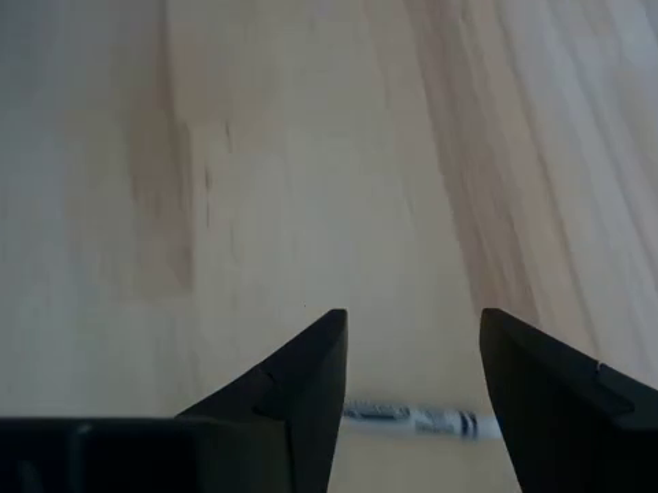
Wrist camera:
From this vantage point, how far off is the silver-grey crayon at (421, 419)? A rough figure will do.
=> 17 centimetres
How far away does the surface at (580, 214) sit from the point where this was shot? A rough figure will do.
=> 20 centimetres
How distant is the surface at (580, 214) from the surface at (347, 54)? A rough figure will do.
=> 13 centimetres
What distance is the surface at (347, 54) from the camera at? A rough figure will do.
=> 21 centimetres
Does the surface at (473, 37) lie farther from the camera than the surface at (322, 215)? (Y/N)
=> Y
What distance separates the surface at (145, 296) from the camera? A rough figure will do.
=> 18 centimetres
